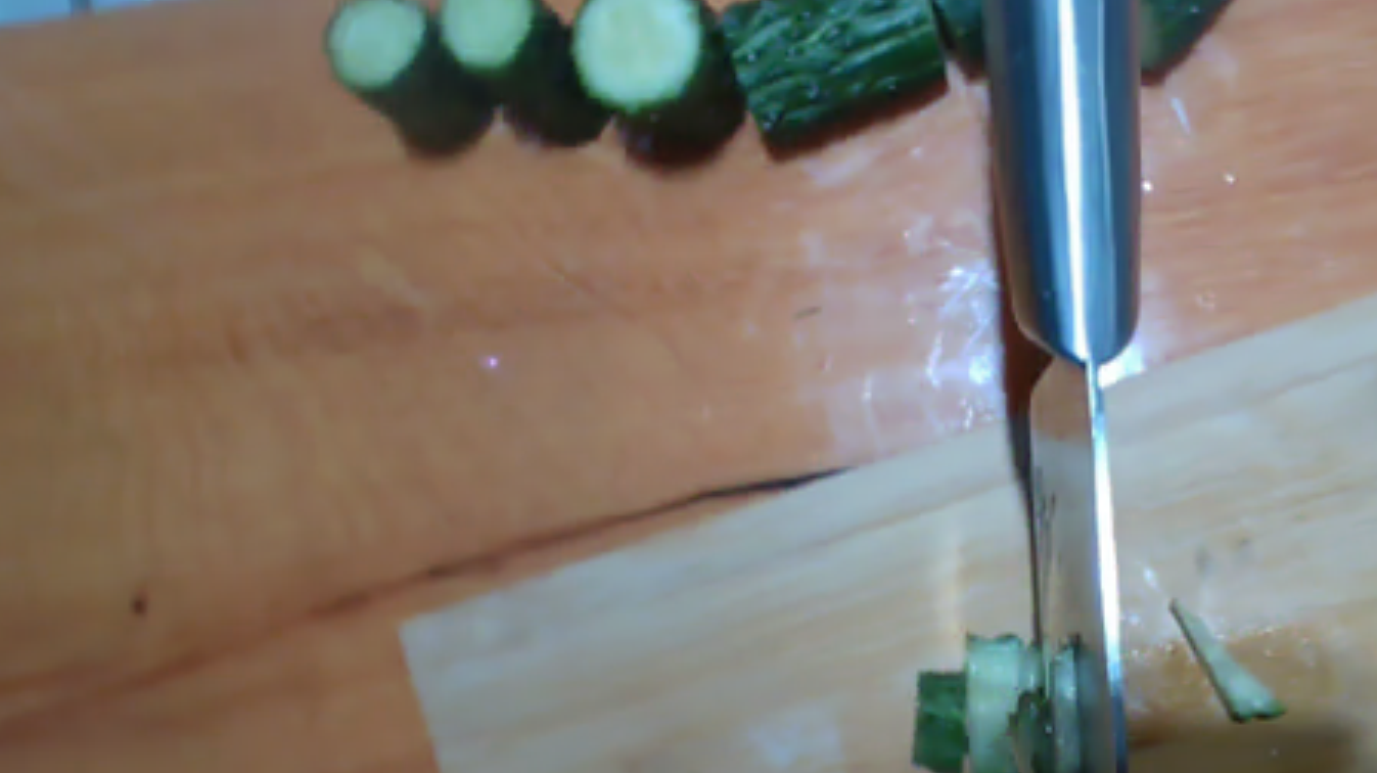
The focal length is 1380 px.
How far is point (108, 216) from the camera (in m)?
0.411
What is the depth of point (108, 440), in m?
0.409
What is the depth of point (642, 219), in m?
0.391
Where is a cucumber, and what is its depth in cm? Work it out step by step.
Location: (835, 44)
Edges: (740, 83), (932, 11)
Size in the image = √((932 − 740)² + (83 − 11)²) = 205 px
Real size ≈ 5.2 cm
Distance = focal length × real size / size in the image = 1380 × 5.2 / 205 = 35.0 cm
